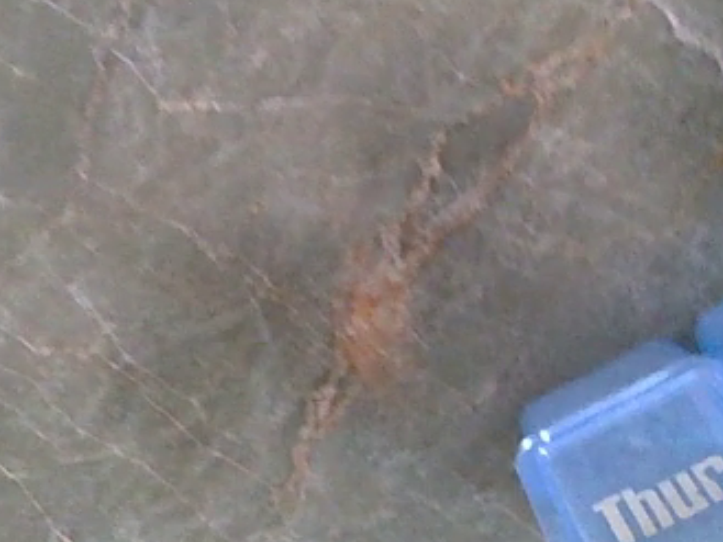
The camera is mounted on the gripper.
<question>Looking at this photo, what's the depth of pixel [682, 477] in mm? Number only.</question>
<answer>111</answer>
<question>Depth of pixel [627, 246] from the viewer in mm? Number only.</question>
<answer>128</answer>
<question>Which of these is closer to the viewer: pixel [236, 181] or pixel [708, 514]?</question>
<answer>pixel [708, 514]</answer>
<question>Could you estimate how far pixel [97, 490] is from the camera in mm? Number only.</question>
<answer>141</answer>
